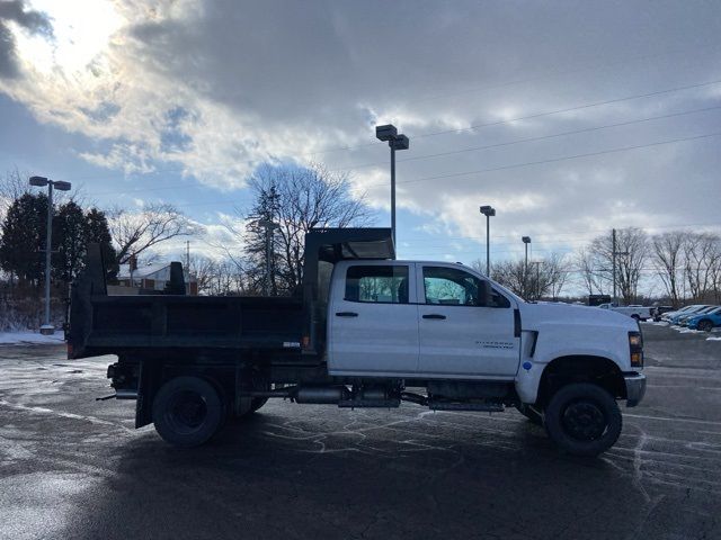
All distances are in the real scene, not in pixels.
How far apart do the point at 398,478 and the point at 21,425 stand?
5.86m

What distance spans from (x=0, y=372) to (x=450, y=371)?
511 inches

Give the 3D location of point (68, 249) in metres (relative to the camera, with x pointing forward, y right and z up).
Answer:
(42.34, -21.61, 1.54)

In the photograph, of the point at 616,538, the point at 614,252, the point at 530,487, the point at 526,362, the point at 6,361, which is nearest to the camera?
the point at 616,538

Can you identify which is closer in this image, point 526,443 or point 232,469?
point 232,469

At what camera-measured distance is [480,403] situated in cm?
705

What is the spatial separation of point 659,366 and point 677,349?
649 cm

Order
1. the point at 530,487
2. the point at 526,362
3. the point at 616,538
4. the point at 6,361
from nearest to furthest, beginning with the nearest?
the point at 616,538 < the point at 530,487 < the point at 526,362 < the point at 6,361

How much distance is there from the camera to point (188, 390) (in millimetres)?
7219

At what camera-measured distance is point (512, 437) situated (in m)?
7.78

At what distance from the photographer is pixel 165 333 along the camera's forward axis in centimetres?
707

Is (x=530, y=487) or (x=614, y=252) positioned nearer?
(x=530, y=487)

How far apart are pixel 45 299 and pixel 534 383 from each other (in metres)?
30.6

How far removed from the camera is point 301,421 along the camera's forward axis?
28.8 feet

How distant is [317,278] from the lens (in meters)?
7.05

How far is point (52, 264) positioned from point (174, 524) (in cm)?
4242

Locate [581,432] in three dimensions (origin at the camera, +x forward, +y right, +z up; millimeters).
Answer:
(6699, 2589, -1904)

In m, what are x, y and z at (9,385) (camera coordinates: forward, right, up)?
(12.41, -7.61, -2.50)

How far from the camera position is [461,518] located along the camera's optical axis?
4805 mm

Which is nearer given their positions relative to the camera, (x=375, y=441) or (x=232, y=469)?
(x=232, y=469)

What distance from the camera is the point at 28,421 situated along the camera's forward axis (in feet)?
28.4

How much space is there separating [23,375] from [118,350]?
358 inches

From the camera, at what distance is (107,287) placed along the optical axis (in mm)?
8039
